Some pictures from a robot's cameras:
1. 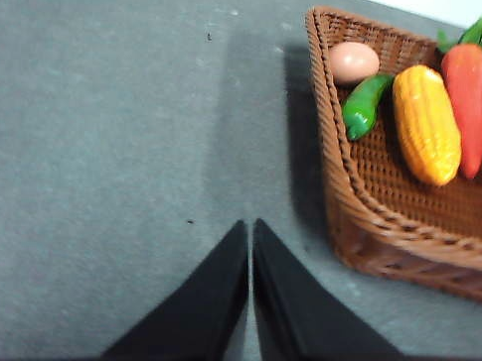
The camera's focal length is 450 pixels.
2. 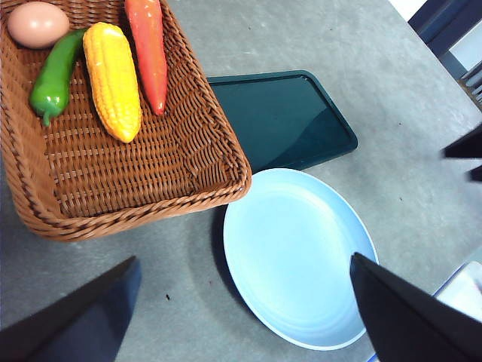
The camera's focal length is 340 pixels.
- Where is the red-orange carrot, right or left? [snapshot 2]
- left
